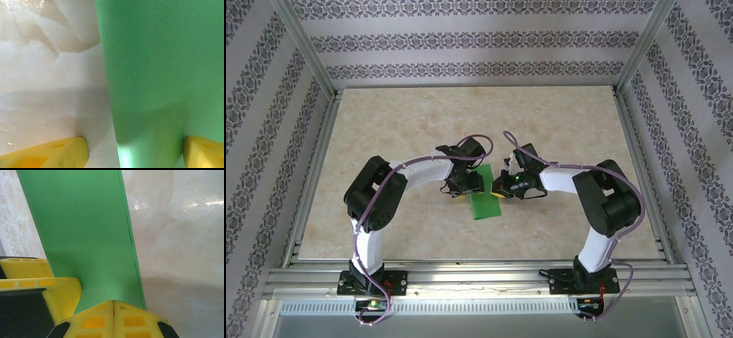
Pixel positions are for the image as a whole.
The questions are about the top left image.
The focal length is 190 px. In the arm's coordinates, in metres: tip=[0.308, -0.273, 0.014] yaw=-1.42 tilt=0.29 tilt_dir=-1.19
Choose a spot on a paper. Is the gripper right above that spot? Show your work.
Paper: pixel (188, 43)
Spot straight below the gripper: (133, 144)
Offset right in the picture ~ 0.023 m
Offset up in the picture ~ 0.048 m
Picture right, in the arm's axes = (cos(yaw), sin(yaw)) = (cos(-1.42), sin(-1.42)) = (0.150, -0.989)
Picture up, in the arm's axes = (-sin(yaw), cos(yaw)) = (0.989, 0.150)
Move = offset right * picture right + offset up * picture up = 0.023 * (0.150, -0.989) + 0.048 * (0.989, 0.150) = (0.051, -0.016) m
Goal = tip + move = (0.308, -0.273) + (0.051, -0.016) = (0.359, -0.289) m
Distance to move = sqrt(0.051**2 + (-0.016)**2) = 0.053 m
Lined up (within 0.02 m)? 0.053 >= 0.02, so no
